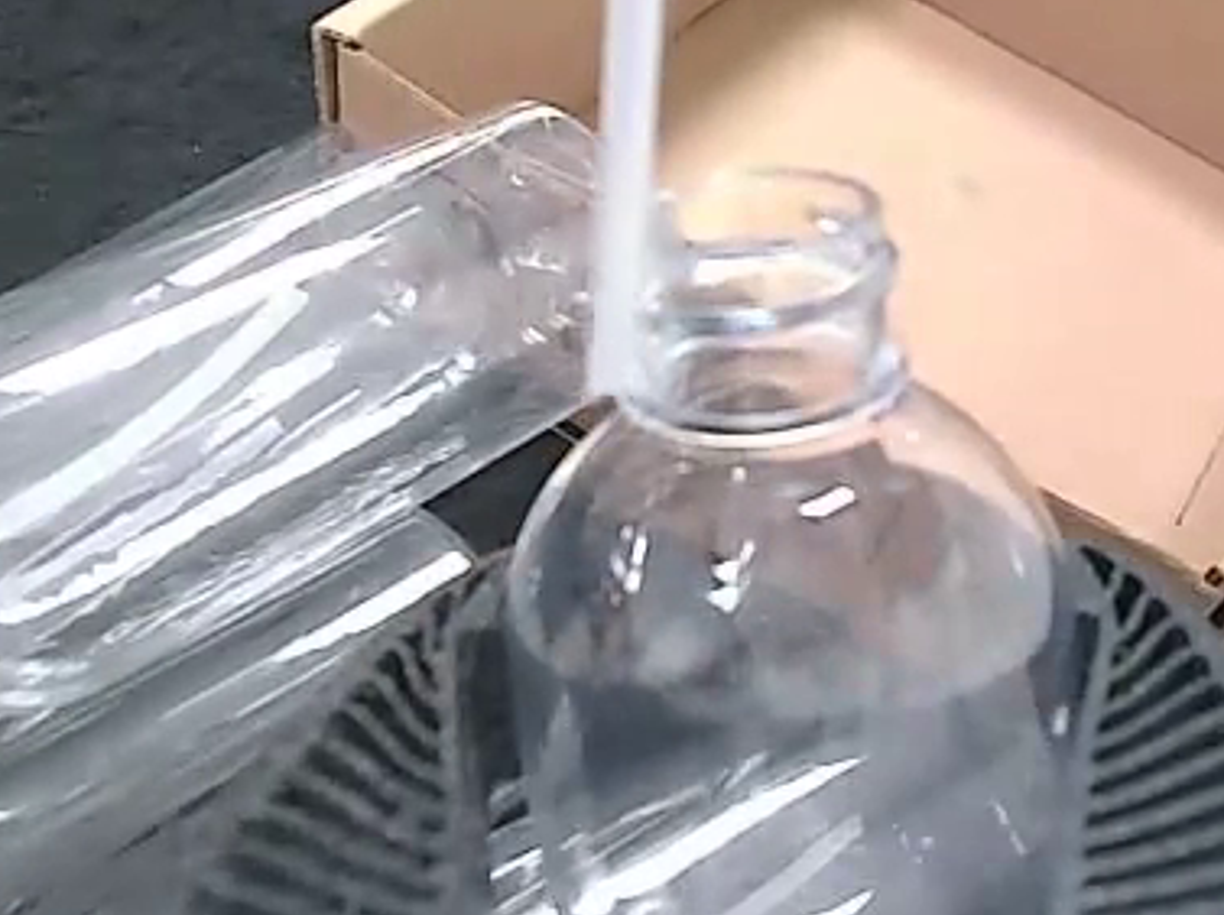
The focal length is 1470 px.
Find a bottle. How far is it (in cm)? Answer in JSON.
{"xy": [780, 611], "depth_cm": 10.6}
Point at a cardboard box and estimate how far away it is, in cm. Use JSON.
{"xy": [1157, 157], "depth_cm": 34.6}
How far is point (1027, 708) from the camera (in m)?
0.110
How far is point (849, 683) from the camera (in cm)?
10.7
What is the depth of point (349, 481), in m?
0.180
